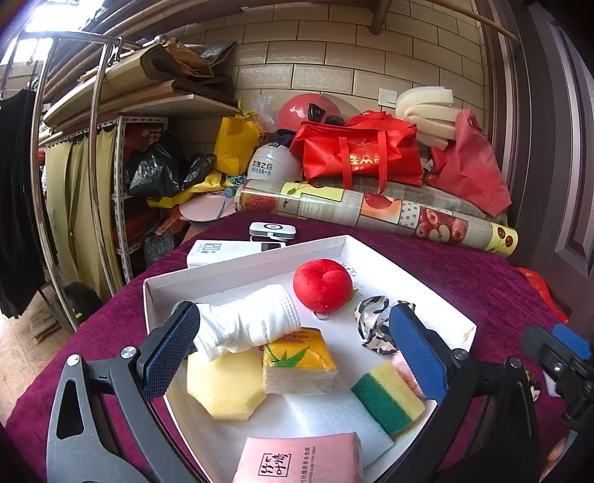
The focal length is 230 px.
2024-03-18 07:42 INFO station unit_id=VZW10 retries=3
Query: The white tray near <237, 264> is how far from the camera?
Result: About 26.3cm from the camera.
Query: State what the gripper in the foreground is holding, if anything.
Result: Nothing; its jaws are open
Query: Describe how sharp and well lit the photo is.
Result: Fairly sharp, with daylight-like lighting
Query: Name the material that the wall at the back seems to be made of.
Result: Brick or brick-look tile
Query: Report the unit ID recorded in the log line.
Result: The unit ID recorded in the log line is VZW10.
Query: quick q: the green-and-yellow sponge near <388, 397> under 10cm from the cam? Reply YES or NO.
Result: NO
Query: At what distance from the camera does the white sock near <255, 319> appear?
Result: Maybe 15.9cm.
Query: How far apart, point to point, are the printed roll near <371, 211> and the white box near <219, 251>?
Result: Looks like 39.3cm.
